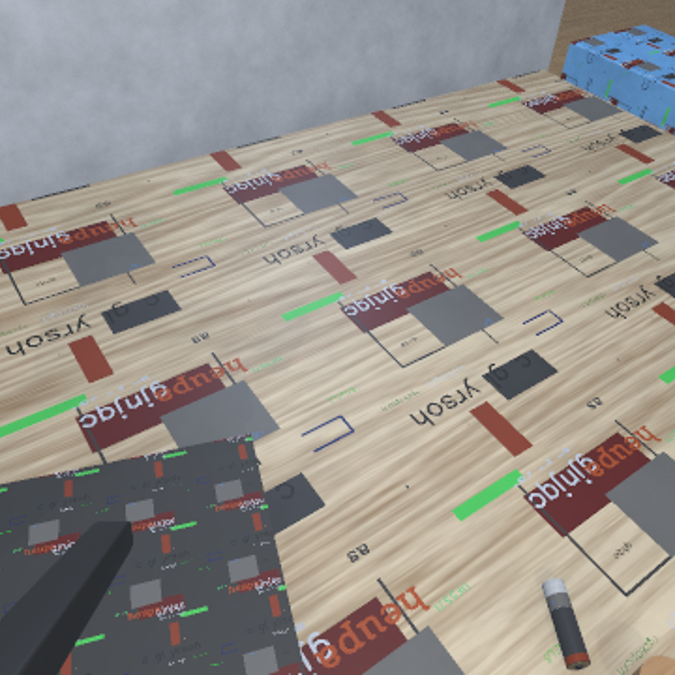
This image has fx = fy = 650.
What translation, sideways and vertical only, points the jaws at the book? Use millimetres. No need to be exact.

left 129 mm and down 171 mm

Sideways distance, fingertips to the point at (284, 434)? Use millimetres. No need to be exact.

left 80 mm

Forward gap along the gripper's axis between gripper tips and the battery? Use millimetres. No need to be exact.

approximately 223 mm

alignment move for the battery? Use millimetres. No need to be exact.

right 101 mm and down 206 mm

